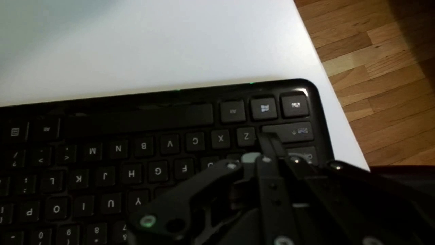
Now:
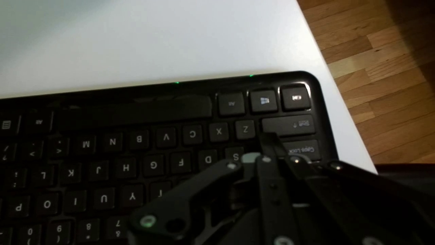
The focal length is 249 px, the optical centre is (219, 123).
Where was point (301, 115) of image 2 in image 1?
[300, 122]
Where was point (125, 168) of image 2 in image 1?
[130, 174]
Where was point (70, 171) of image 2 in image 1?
[78, 177]
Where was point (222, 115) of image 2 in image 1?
[224, 122]
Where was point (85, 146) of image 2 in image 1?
[91, 153]
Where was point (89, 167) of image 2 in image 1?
[96, 173]
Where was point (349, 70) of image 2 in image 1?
[348, 67]
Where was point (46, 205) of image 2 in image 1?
[55, 210]
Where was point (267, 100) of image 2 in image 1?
[267, 108]
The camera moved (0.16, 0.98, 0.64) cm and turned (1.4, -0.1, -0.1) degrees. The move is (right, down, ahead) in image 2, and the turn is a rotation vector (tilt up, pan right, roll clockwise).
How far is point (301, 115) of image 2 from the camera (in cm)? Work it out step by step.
Match in image 1: (300, 122)
Lens distortion: small
Without the rotation = (300, 122) rotated by (-1.4, 0.1, 0.1) degrees = (300, 128)
Parallax in y = 128 − 115 = 13 px
Pixels from centre = 128 − 123 = 5 px
Depth = (focal length × move down − pixels from centre × move ahead) / parallax = (249 × 0.98 − 5 × 0.64) / 13 = (244.02 − 3.2) / 13 = 240.82 / 13 = 18.5 cm
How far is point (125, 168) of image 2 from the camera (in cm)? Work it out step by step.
Match in image 1: (130, 174)
Lens distortion: small
Without the rotation = (130, 174) rotated by (-1.4, 0.1, 0.1) degrees = (130, 180)
Parallax in y = 180 − 168 = 12 px
Pixels from centre = 180 − 123 = 57 px
Depth = (focal length × move down − pixels from centre × move ahead) / parallax = (249 × 0.98 − 57 × 0.64) / 12 = (244.02 − 36.48) / 12 = 207.54 / 12 = 17.3 cm
